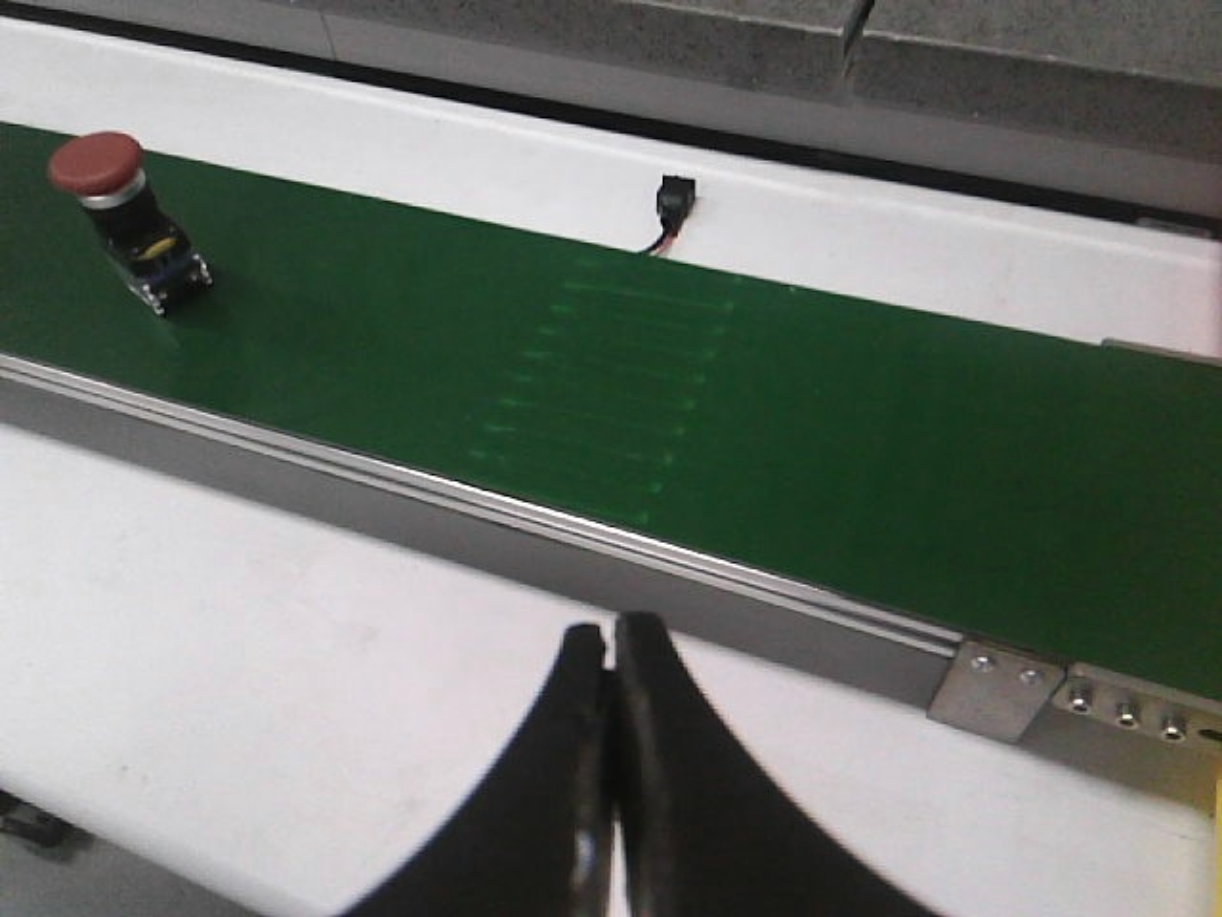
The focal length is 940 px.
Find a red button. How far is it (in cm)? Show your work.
Pixel: (100, 163)
Opposite edges: (48, 164), (140, 164)
Size in pixels = 140 − 48 = 92 px
Real size ≈ 3.5 cm
Distance from the camera = focal length × real size / size in pixels = 940 × 3.5 / 92 = 35.8 cm
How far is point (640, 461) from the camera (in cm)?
37.0
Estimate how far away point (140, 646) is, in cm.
41.3
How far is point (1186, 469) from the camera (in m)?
0.351
